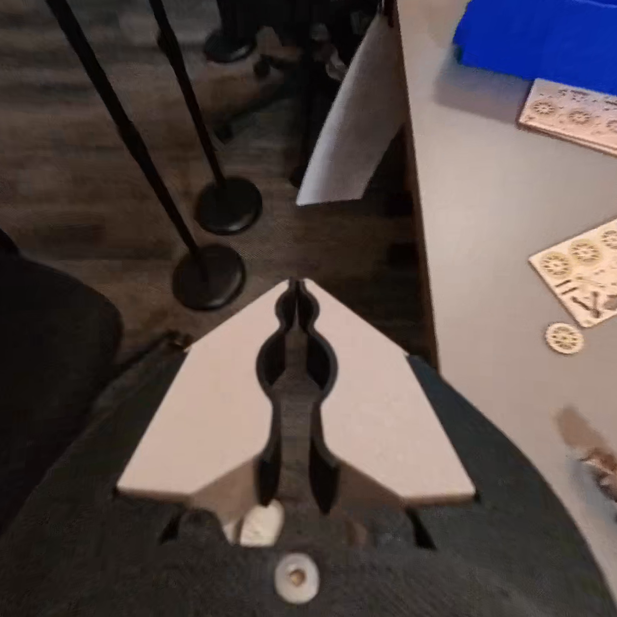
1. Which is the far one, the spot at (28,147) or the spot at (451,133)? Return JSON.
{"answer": "spot at (28,147)"}
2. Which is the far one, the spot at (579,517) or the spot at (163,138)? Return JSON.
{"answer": "spot at (163,138)"}
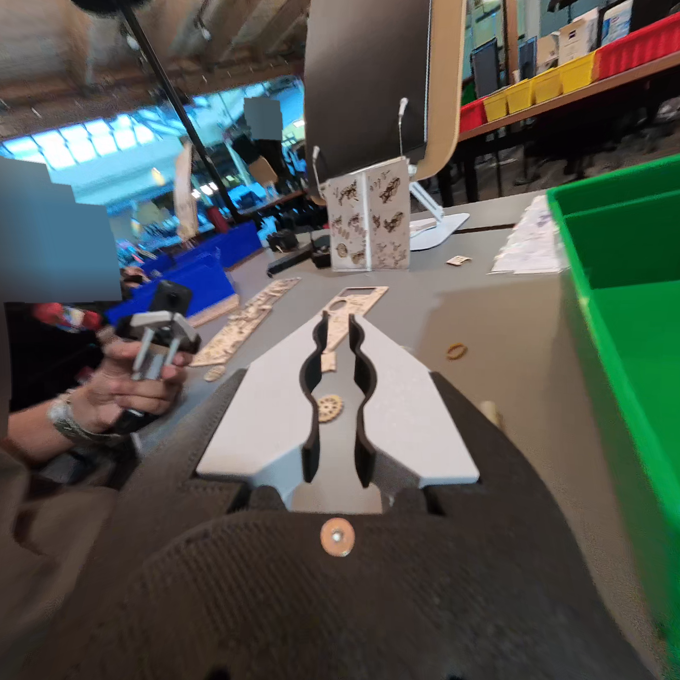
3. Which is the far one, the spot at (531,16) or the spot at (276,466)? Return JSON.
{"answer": "spot at (531,16)"}
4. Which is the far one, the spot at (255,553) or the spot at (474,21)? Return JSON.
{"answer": "spot at (474,21)"}
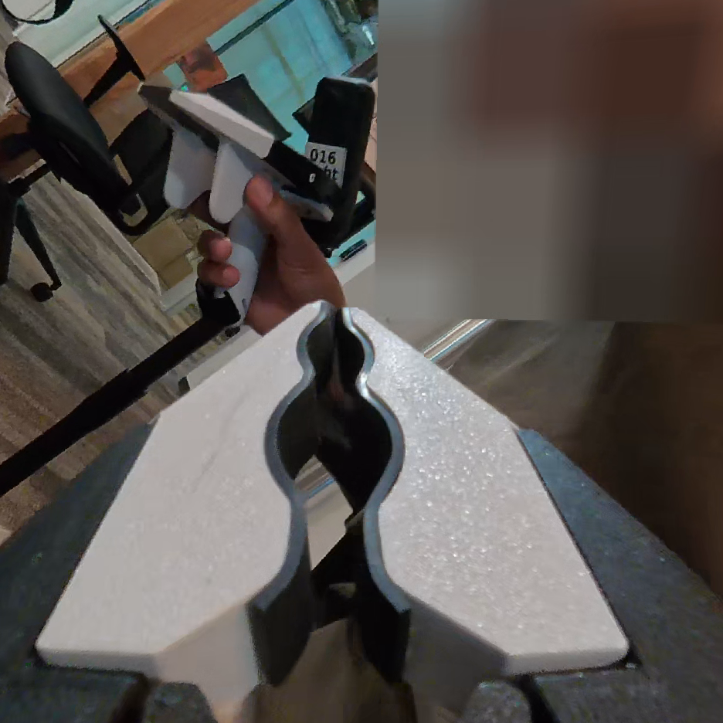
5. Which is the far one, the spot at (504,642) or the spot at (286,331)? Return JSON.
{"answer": "spot at (286,331)"}
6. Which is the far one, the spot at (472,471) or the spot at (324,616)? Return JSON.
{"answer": "spot at (324,616)"}
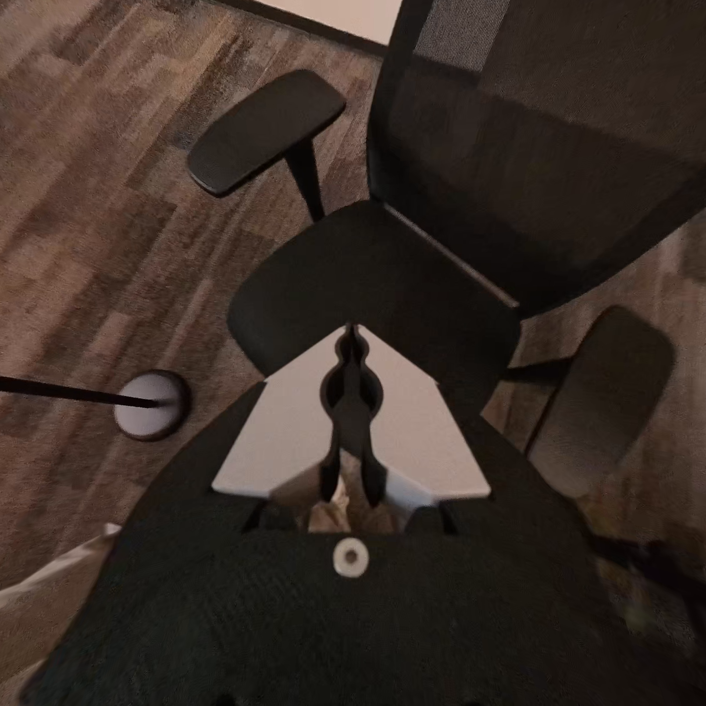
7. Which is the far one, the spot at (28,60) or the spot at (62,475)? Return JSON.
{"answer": "spot at (28,60)"}
